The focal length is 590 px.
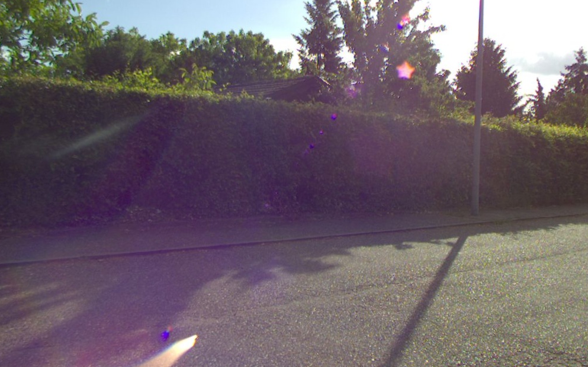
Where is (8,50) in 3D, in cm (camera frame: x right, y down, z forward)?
(-501, -226, 1018)

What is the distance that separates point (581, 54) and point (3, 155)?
2352 inches

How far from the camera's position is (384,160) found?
1266cm

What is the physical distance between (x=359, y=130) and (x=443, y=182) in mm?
3240

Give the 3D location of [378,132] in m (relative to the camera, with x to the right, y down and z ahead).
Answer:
(1.78, -1.03, 12.39)

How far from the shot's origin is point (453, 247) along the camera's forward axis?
905 centimetres

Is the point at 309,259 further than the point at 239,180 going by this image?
No

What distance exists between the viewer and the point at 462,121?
14.3 m

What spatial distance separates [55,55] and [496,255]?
7664 millimetres

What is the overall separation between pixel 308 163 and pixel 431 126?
3568 millimetres

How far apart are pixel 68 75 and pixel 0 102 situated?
137 centimetres

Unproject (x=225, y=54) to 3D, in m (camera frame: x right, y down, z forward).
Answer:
(-2.55, -4.59, 21.69)

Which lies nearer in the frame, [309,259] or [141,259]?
[141,259]

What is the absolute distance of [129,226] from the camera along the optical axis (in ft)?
29.2

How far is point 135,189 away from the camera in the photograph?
9189mm

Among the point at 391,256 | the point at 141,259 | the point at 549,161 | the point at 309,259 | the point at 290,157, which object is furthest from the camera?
the point at 549,161

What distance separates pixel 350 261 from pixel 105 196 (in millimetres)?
3995

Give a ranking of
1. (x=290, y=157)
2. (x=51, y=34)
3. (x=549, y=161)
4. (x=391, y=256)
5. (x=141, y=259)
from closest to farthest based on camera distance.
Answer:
(x=141, y=259) → (x=391, y=256) → (x=51, y=34) → (x=290, y=157) → (x=549, y=161)

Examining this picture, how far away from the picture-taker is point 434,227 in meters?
11.1

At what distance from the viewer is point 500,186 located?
15.8m

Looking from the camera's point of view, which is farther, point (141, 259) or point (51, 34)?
point (51, 34)

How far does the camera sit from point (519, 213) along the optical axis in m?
13.6

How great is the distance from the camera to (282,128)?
1075 centimetres
